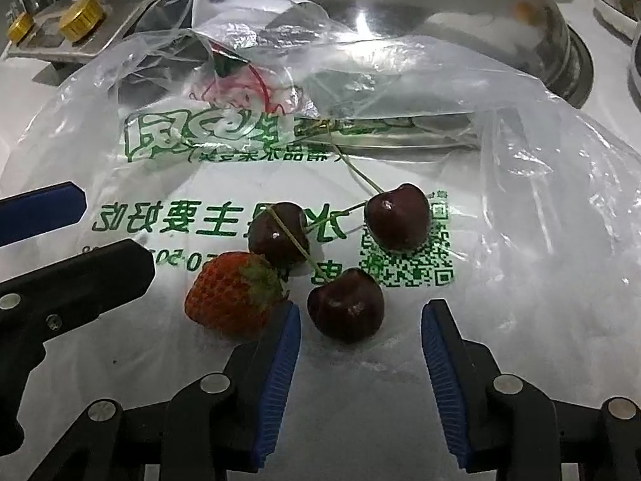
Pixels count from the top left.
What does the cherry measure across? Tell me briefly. Around 27 mm, I'd say.
